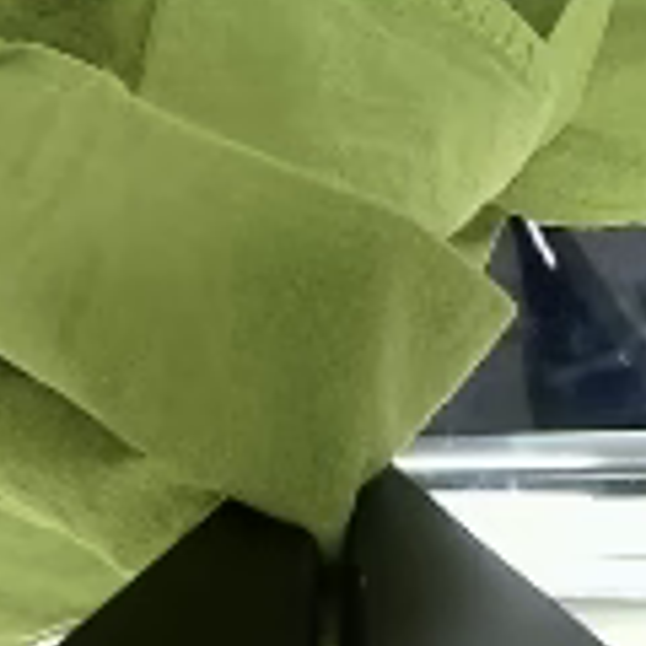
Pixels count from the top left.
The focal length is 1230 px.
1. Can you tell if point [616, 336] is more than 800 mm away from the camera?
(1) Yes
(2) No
2
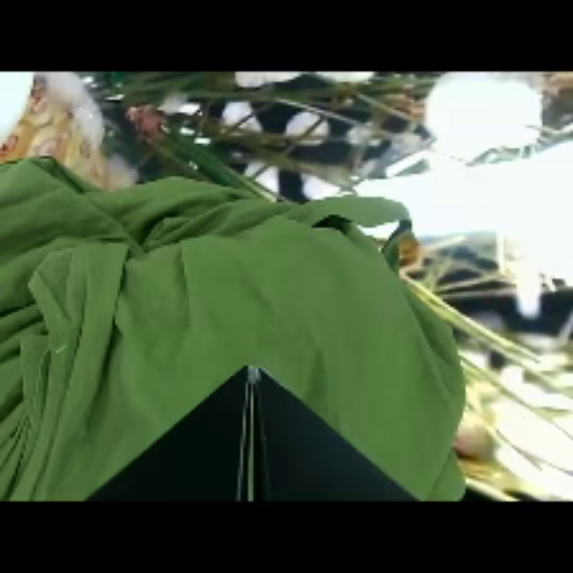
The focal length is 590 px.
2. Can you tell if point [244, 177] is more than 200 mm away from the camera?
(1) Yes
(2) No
1
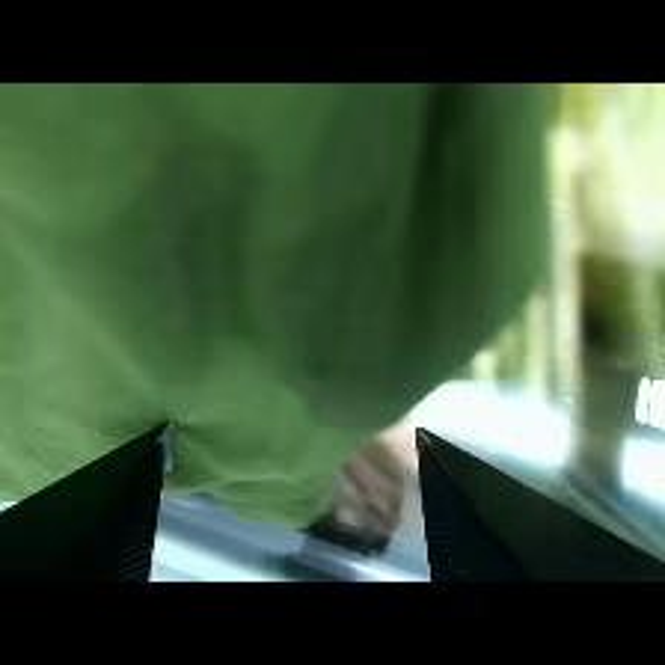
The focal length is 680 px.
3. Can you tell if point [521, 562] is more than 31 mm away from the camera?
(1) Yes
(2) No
1
